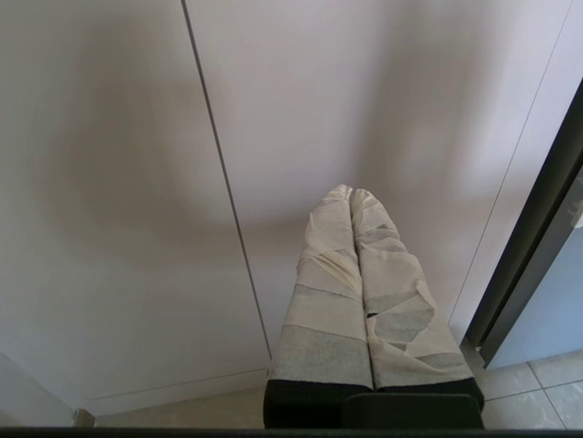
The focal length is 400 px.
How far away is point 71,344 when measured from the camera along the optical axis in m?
0.752

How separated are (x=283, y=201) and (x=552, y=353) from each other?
0.920 meters

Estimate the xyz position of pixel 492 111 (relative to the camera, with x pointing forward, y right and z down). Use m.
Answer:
(0.552, 0.285, -0.153)

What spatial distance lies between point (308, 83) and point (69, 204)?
0.347 meters

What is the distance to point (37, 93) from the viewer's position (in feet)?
1.439

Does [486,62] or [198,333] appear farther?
[198,333]

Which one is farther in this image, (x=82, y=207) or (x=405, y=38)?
(x=82, y=207)

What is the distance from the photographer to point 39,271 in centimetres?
61.2

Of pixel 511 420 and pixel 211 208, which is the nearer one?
pixel 211 208

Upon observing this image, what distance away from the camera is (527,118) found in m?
0.573

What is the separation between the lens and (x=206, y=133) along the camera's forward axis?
50.6 cm

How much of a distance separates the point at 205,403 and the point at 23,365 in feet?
1.395

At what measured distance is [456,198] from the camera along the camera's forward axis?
665mm

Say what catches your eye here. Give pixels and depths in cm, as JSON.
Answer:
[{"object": "cabinet doors", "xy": [77, 182], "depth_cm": 52.1}]

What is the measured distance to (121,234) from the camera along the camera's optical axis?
1.945 feet

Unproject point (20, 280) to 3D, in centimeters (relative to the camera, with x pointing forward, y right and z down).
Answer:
(61.8, -40.3, 9.2)

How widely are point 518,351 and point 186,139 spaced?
3.169ft

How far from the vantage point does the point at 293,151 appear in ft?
1.786
